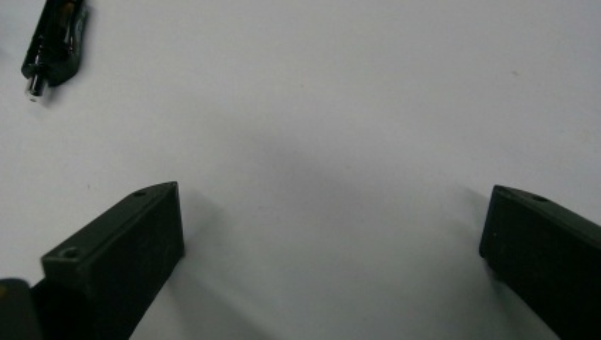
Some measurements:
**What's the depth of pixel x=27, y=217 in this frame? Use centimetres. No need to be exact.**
approx. 10 cm

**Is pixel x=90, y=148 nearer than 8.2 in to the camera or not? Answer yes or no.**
yes

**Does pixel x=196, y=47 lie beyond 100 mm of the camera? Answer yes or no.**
yes

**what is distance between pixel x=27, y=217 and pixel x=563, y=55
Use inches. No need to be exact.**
approx. 8 in

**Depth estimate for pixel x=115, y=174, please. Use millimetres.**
approx. 106 mm

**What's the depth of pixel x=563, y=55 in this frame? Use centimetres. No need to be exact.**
approx. 13 cm

